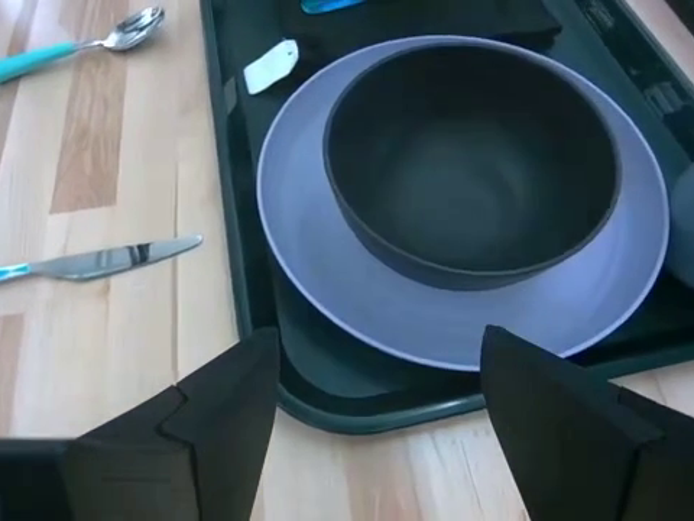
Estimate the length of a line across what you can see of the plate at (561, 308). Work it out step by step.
Physical size ≈ 24.9 cm
Opposite edges: (266, 234), (658, 168)
Size in pixels = √((658 - 266)² + (234 - 168)²) = 398 px
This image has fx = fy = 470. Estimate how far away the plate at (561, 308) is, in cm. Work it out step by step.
Distance from the camera = focal length · physical size / size in pixels = 470 · 24.9 / 398 = 29.4 cm
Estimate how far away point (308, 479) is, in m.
0.25
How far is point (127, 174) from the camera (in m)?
0.35
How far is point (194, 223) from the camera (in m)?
0.33
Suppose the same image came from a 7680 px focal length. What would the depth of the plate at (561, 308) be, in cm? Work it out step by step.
Distance from the camera = focal length · physical size / size in pixels = 7680 · 24.9 / 398 = 480.5 cm
